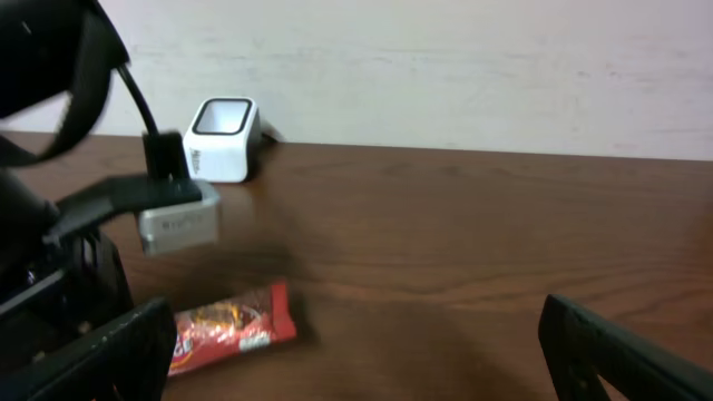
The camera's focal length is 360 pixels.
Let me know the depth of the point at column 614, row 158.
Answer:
56.3 cm
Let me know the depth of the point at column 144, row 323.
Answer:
8.0 cm
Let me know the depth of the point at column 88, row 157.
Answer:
56.4 cm
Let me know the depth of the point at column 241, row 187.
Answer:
48.7 cm
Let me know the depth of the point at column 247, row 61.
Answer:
56.0 cm
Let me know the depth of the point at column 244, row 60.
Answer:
55.9 cm
